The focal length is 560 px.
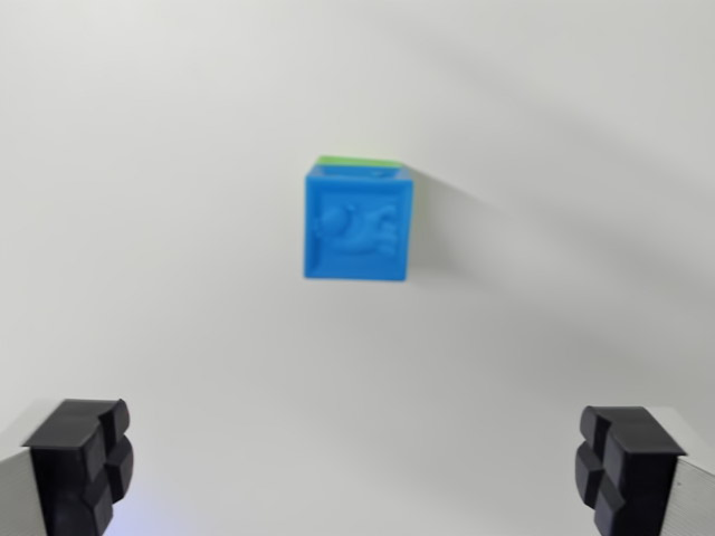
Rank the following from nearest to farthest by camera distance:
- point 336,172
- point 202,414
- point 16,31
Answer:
point 336,172 → point 16,31 → point 202,414

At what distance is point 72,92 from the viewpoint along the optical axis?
0.364 meters

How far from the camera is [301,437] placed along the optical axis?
1.418ft

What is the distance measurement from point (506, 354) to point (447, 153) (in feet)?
0.500

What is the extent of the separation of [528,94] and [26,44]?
319mm

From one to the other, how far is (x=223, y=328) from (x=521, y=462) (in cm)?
24.8

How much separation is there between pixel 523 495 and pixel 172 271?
12.46 inches

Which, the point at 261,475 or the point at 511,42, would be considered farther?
the point at 261,475

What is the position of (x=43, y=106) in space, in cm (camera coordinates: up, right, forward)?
(10.5, -20.8, 36.7)

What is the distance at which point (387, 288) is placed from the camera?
1.313ft

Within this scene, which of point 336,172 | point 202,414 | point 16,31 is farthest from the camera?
point 202,414

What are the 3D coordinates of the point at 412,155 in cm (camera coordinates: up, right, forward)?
(7.6, 3.1, 37.5)

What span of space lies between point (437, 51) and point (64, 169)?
0.838 ft

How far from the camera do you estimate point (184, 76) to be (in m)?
0.361

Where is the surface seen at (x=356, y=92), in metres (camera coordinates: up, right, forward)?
(0.114, -0.006, 0.364)

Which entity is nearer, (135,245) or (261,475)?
(135,245)

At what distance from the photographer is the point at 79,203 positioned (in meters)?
0.384

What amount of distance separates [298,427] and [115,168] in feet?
0.741

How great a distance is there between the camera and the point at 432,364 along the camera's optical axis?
416 mm

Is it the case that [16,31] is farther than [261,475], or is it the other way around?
[261,475]

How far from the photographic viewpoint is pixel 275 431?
0.431m

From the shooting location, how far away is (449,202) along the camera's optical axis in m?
0.384

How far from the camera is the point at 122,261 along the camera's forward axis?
0.394 meters
